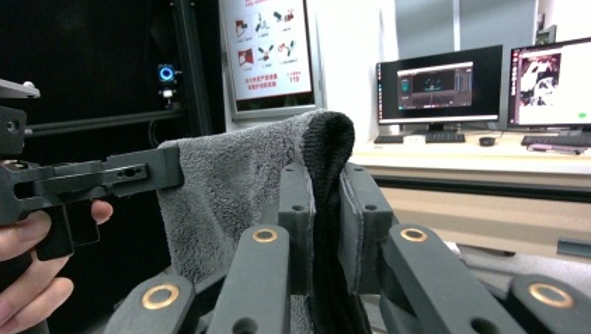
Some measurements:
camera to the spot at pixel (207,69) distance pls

155 centimeters

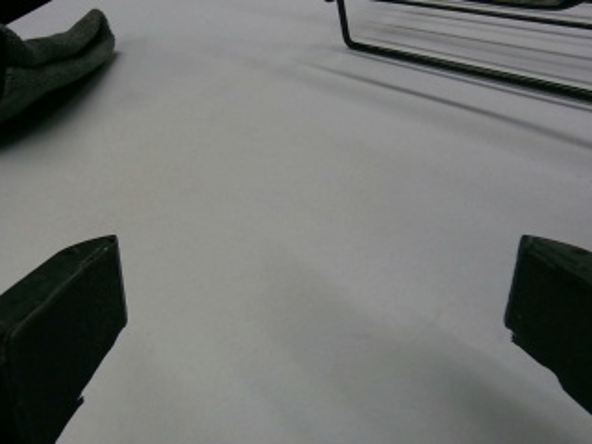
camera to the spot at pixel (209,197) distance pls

20 centimeters

